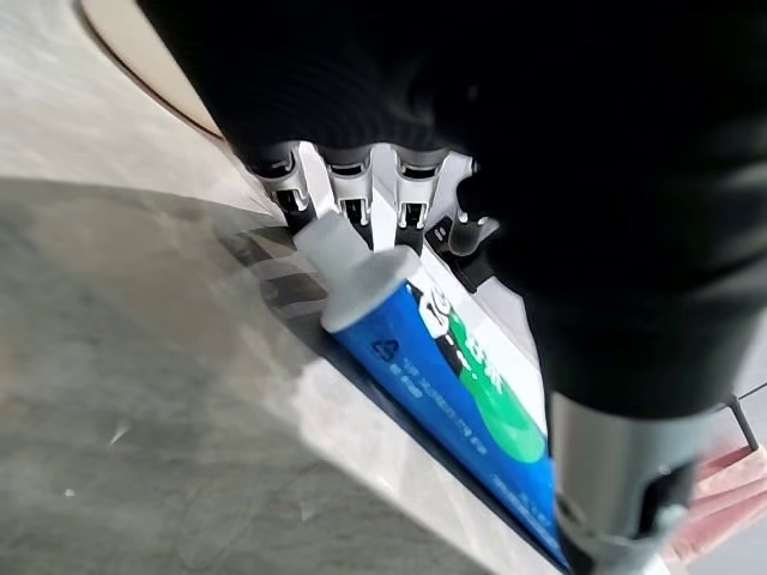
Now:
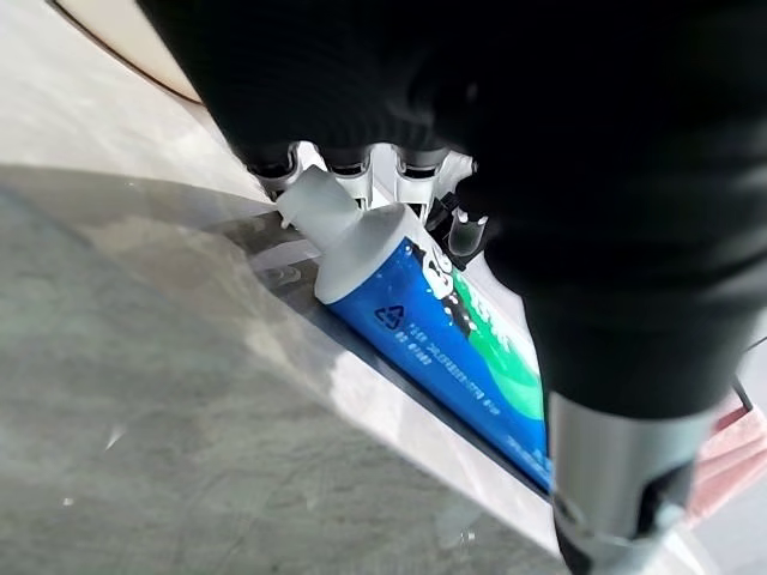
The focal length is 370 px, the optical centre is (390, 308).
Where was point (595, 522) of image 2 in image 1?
on the gripper
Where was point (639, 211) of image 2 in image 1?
on the gripper
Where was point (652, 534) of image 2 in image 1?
on the gripper
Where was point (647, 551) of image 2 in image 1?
on the gripper
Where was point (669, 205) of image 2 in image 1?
on the gripper
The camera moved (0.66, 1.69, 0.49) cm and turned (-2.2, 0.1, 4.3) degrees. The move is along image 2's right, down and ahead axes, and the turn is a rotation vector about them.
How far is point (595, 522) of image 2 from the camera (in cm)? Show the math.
In image 1: it moves with the camera, so can't triangulate
Depth ≈ 8.7 cm
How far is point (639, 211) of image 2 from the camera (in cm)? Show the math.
In image 1: it moves with the camera, so can't triangulate
Depth ≈ 4.7 cm
